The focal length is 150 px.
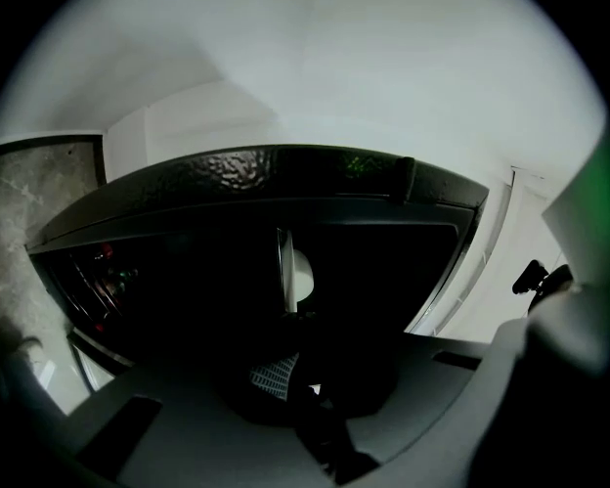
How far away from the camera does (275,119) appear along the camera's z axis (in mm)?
373

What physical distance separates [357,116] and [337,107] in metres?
0.075

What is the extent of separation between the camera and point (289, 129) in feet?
1.294

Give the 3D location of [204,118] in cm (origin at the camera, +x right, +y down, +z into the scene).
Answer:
(-31.8, -39.6, 32.4)

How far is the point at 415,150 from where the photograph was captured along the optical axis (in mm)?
458

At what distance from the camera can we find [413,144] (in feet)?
1.465

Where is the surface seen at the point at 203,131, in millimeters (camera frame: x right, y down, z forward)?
(-327, -363, 348)

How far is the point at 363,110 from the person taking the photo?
0.381 metres

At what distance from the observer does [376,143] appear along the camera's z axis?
1.444ft

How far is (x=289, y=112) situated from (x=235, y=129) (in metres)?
0.181

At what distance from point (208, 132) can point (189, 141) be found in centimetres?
7.7

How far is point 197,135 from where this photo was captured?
35.0 cm

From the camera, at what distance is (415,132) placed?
42.3 cm

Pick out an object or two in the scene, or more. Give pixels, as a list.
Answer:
- white plate [299,274]

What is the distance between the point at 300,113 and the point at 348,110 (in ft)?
0.538
